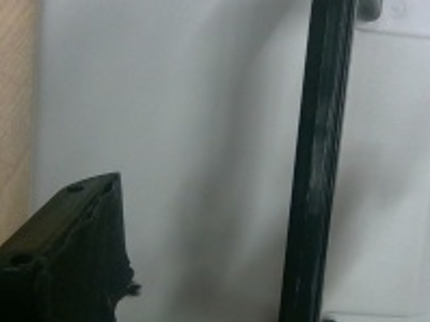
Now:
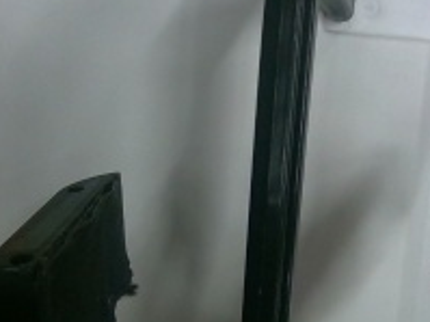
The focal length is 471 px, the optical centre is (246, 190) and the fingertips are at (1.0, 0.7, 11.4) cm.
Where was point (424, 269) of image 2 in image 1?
out of view
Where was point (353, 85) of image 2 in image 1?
[376, 82]
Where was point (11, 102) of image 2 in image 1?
[56, 92]
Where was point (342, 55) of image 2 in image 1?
[369, 52]
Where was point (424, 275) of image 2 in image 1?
out of view
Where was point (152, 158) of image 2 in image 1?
[186, 146]
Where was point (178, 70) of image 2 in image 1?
[214, 63]
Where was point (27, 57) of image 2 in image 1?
[72, 47]
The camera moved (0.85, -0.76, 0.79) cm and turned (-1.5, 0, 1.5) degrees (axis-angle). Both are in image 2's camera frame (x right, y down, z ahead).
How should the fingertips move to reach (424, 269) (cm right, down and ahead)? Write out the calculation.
Match in image 1: out of view, so can't triangulate
Depth by eye ≈ 14.2 cm
Right of the camera = (x - centre x) · depth / focal length = (424 - 246) · 14.2 / 471 = 5.4 cm
Down from the camera = (y - centre y) · depth / focal length = (269 - 190) · 14.2 / 471 = 2.4 cm
From the fingertips = (right, down, depth) - fingertips = (5.4, 2.4, 14.2) - (1.0, 0.7, 11.4) = (4.4, 1.7, 2.8) cm
Would closing now pinch that exact spot? no
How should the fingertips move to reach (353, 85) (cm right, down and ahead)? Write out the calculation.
Match in image 1: (376, 82)
Lens distortion: small
Without the rotation = (376, 82) rotated by (1.5, 0, -1.5) degrees = (374, 66)
Disparity in x = 374 - 353 = 21 px
Pixels from centre = 374 - 246 = 128 px
Depth = (focal length · move right - pixels from centre · move ahead) / disparity = (471 · 0.85 - 128 · 0.79) / 21 = (400.35 - 101.12) / 21 = 299.23 / 21 = 14.2 cm
Right of the camera = (x - centre x) · depth / focal length = (353 - 246) · 14.2 / 471 = 3.2 cm
Down from the camera = (y - centre y) · depth / focal length = (85 - 190) · 14.2 / 471 = -3.2 cm
From the fingertips = (right, down, depth) - fingertips = (3.2, -3.2, 14.2) - (1.0, 0.7, 11.4) = (2.2, -3.9, 2.8) cm
Would closing now pinch that exact spot? no
